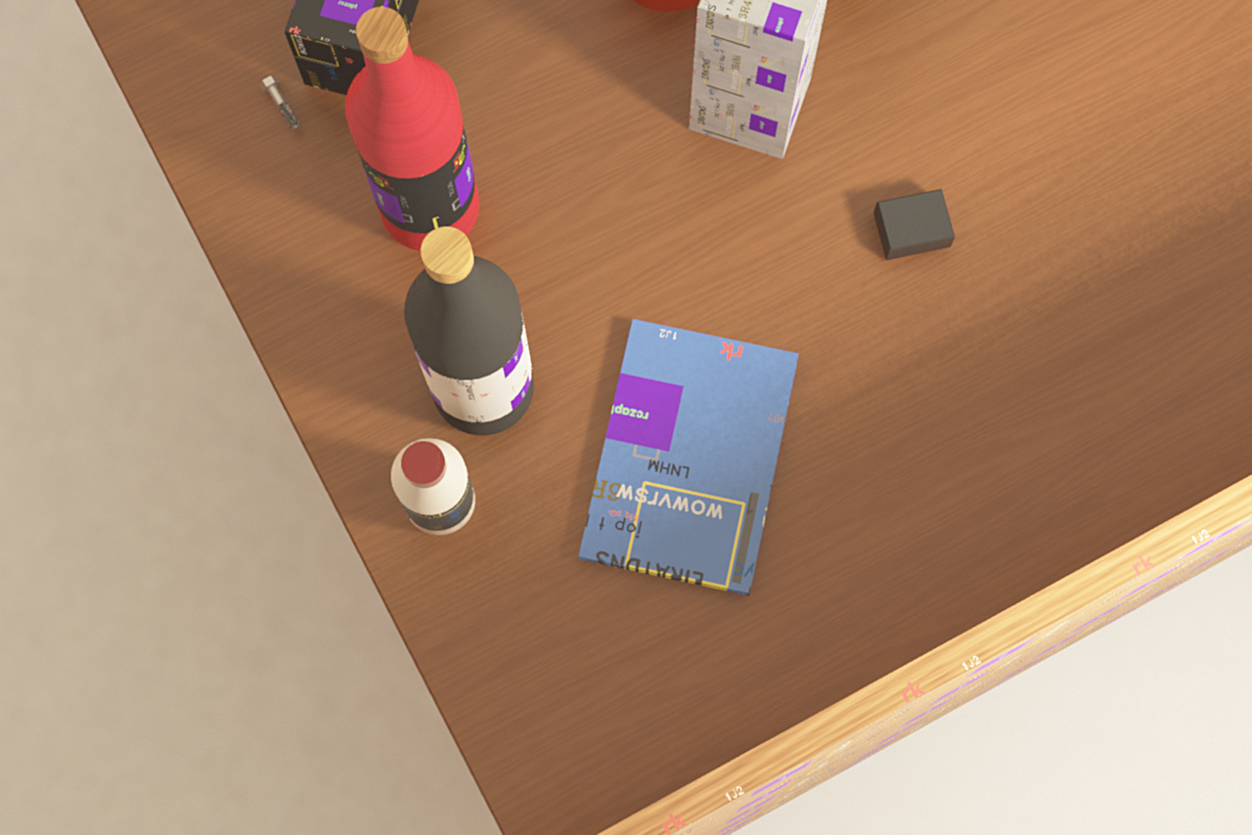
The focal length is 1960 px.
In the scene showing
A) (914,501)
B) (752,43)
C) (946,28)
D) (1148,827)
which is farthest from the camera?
(1148,827)

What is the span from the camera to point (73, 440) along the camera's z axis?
209.9 centimetres

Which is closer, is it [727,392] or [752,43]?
[752,43]

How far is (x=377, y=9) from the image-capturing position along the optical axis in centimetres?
120.8

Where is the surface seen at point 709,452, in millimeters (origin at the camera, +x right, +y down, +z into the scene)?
(61, 25, 1434)

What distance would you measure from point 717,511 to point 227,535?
81.4cm

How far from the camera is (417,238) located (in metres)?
1.458

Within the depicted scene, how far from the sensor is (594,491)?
4.681 feet

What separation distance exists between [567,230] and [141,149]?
2.843ft

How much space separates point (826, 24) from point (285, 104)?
1.394 feet

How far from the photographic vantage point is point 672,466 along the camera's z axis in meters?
1.431

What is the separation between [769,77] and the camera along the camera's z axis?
1376 millimetres

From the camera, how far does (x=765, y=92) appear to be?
1401 mm

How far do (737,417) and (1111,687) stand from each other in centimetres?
77.5

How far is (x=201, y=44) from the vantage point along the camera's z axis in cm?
153.0

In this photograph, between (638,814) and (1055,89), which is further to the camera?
(1055,89)

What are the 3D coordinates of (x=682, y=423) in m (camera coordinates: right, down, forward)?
(0.041, 0.005, 1.439)
